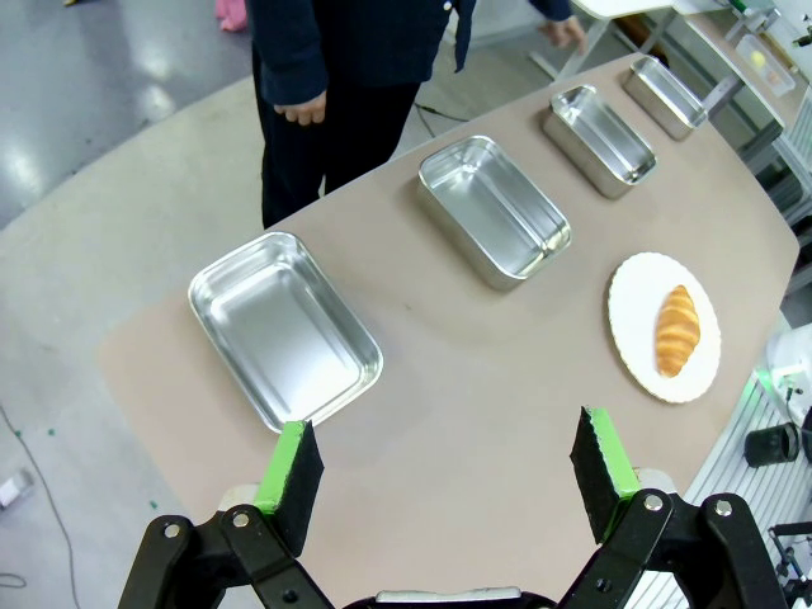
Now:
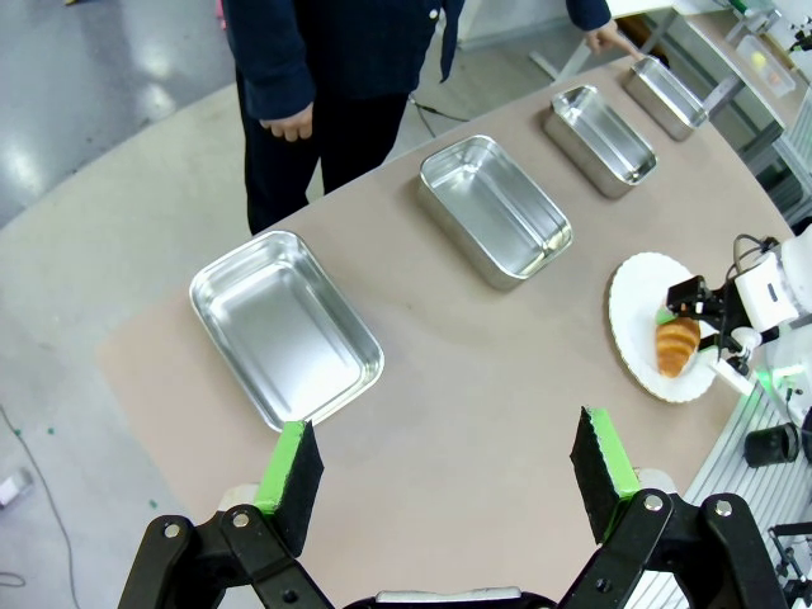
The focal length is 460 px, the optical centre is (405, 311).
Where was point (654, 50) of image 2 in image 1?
[653, 49]
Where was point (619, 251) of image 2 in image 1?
[619, 251]
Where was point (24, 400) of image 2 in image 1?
[25, 401]
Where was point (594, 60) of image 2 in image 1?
[593, 59]
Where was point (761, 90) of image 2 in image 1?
[761, 90]
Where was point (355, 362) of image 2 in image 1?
[354, 363]
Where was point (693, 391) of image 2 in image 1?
[693, 391]
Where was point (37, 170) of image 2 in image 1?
[36, 172]
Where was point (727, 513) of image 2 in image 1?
on the gripper
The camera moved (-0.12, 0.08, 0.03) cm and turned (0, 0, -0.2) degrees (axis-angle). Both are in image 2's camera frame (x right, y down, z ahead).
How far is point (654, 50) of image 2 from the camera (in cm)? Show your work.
Match in image 1: (653, 49)
Lens distortion: too large to triangulate
Depth by eye: about 227.6 cm
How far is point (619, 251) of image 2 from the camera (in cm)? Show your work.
Match in image 1: (619, 251)
Lens distortion: too large to triangulate
Depth by eye: about 61.5 cm
